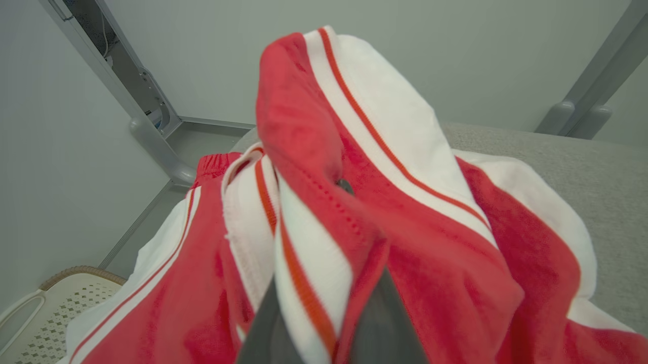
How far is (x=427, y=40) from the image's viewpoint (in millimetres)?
426

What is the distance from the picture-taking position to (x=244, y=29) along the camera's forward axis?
0.50m

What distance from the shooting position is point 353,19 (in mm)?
433

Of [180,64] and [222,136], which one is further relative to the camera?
[222,136]

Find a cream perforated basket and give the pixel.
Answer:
(45, 313)

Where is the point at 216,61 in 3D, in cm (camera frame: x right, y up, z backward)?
(-25.3, 26.7, -57.8)

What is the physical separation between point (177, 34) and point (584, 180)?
0.72 m

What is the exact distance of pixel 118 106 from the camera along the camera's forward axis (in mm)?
436

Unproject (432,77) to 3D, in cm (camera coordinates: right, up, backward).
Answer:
(20.8, 18.6, -47.1)

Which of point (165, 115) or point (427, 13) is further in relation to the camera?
point (165, 115)

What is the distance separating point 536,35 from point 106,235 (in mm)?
836

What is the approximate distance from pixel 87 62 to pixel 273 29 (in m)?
0.32

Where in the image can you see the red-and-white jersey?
(405,227)

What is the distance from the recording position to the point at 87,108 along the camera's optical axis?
15.26 inches

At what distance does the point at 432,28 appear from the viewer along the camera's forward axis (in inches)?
16.15

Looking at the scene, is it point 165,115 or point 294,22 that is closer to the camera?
point 294,22

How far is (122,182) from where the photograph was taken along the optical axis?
1.552 feet

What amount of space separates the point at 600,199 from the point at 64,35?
0.65 m

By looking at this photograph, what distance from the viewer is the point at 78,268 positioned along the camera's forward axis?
38.8cm
